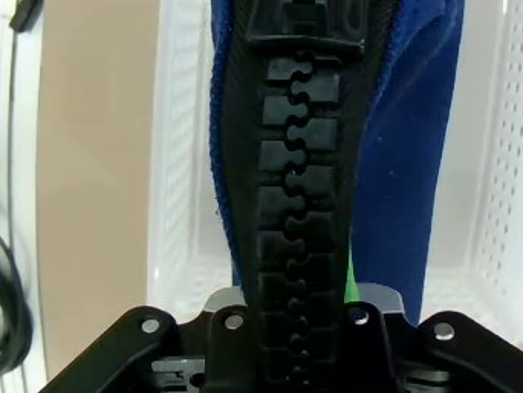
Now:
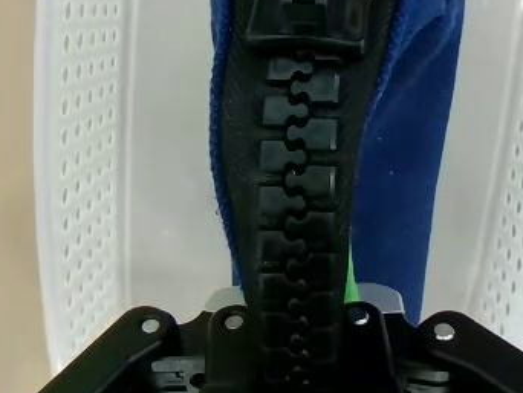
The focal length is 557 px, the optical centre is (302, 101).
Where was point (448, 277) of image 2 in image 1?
[465, 159]
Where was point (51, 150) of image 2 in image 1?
[169, 22]
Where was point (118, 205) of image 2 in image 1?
[195, 99]
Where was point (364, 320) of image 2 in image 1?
on the gripper
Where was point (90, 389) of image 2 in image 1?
on the gripper
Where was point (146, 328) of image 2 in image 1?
on the gripper
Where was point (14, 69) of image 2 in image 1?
out of view
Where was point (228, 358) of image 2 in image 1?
on the gripper
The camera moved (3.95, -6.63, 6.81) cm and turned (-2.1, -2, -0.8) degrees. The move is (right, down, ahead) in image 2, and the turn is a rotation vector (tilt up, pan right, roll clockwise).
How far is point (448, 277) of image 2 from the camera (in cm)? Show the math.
Match in image 1: (465, 159)
Lens distortion: too large to triangulate
Estimated depth ~ 27.7 cm
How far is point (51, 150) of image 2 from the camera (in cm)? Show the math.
Match in image 1: (169, 22)
Lens distortion: too large to triangulate
Estimated depth ~ 19.2 cm
